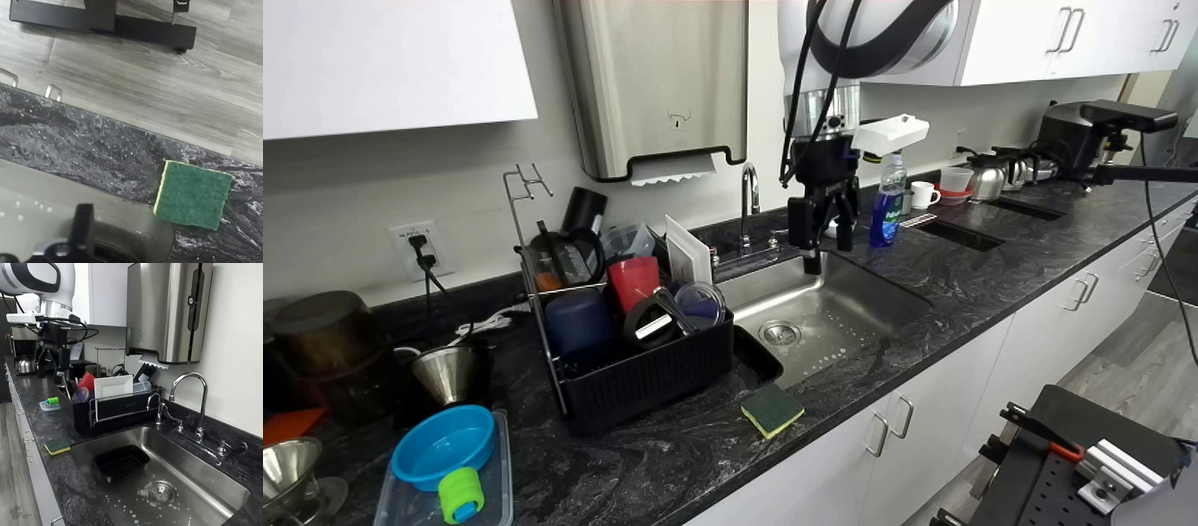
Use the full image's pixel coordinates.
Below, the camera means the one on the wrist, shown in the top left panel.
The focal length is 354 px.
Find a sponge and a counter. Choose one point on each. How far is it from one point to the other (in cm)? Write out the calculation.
Sponge: at (192, 194), depth ≈ 41.8 cm
Counter: at (79, 144), depth ≈ 41.9 cm
Gap across the image ≈ 14.5 cm
Depth gap = 41.9 - 41.8 = 0.1 cm
Total distance = sqrt(gap across the image^2 + depth gap^2) = sqrt(14.5^2 + 0.1^2) = 14.5 cm
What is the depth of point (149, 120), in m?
1.35
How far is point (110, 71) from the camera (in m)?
1.32
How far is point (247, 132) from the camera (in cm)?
137.7
